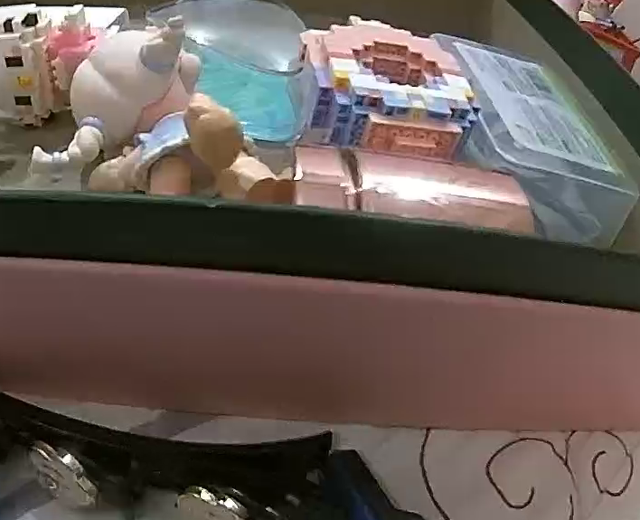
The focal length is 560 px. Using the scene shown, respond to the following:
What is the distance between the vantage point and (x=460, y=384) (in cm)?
11.5

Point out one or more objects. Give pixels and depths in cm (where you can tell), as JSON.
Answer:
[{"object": "black hair clip", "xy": [125, 449], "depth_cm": 9.9}, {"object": "pink box", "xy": [206, 332], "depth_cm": 9.7}, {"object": "clear plastic case", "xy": [541, 124]}]

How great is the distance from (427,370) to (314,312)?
0.098 ft

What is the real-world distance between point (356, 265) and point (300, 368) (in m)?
0.03

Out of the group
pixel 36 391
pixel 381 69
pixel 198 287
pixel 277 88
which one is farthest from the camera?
pixel 277 88

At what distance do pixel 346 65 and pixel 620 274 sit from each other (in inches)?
3.65

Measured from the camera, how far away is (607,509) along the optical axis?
0.402 ft

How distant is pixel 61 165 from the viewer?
140 millimetres

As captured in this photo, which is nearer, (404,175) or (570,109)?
(404,175)

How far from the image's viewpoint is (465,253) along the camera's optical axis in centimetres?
9.0

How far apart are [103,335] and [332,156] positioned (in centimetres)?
5.7

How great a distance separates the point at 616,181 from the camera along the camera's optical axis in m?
0.16

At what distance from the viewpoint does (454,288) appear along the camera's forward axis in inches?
3.70

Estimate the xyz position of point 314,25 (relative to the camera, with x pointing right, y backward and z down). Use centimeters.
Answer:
(0.3, -27.1, -11.9)

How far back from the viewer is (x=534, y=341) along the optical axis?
10.5cm

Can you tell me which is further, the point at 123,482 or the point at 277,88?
the point at 277,88

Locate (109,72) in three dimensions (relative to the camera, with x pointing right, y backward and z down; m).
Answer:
(-0.056, -0.143, -0.054)

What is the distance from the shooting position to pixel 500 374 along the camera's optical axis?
11.3cm
